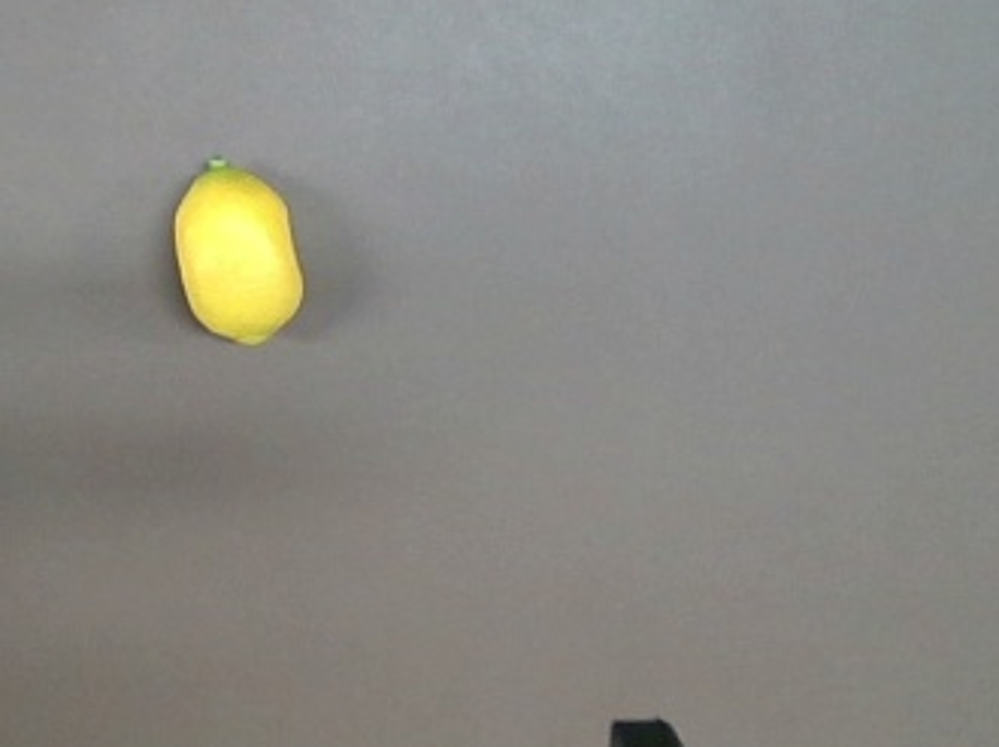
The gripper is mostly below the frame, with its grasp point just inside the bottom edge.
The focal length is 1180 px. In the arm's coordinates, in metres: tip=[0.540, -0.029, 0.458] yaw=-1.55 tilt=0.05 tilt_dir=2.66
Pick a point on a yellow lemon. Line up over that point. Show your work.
Yellow lemon: pixel (240, 276)
Spot straight below the gripper: (336, 291)
Error right in the image ≈ -0.043 m
Error up in the image ≈ 0.017 m
Image right, in the arm's axes = (cos(yaw), sin(yaw)) = (cos(-1.55), sin(-1.55)) = (0.021, -1.000)
Image up, in the arm's axes = (-sin(yaw), cos(yaw)) = (1.000, 0.021)
Move = error right × image right + error up × image up = -0.043 × (0.021, -1.000) + 0.017 × (1.000, 0.021) = (0.016, 0.043) m
Goal = tip + move = (0.540, -0.029) + (0.016, 0.043) = (0.556, 0.014) m
Length of the move = √(0.016² + 0.043²) = 0.046 m
Lined up before the move (within 0.02 m)? 0.046 ≥ 0.02, so no
